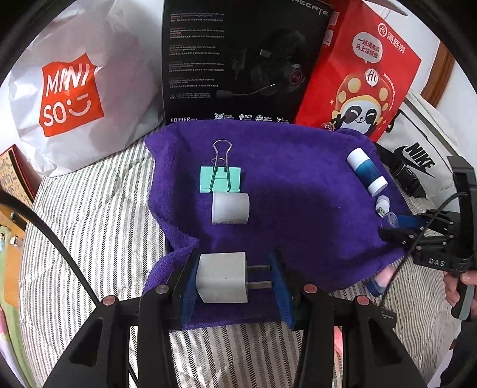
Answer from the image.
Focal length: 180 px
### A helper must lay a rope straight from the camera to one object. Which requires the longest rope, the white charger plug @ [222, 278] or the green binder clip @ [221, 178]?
the green binder clip

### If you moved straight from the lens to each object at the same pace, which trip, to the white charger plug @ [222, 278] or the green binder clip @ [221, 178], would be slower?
the green binder clip

